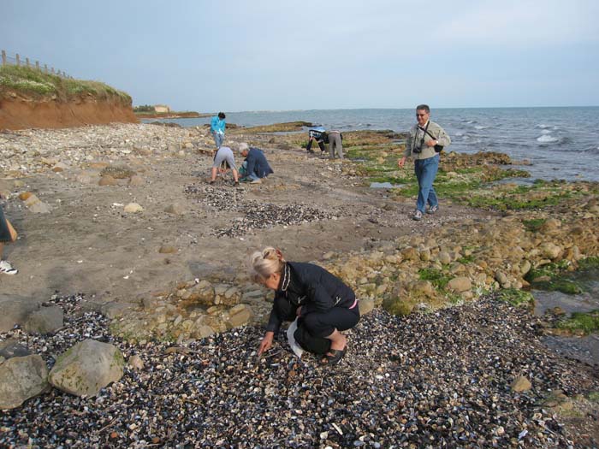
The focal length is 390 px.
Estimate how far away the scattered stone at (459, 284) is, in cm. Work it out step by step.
Edge pixels: (447, 284), (472, 284)
Actual size ≈ 37.2 cm
Size in the image = 472 - 447 = 25 px
Distance = focal length × actual size / size in the image = 390 × 37.2 / 25 = 580.3 cm
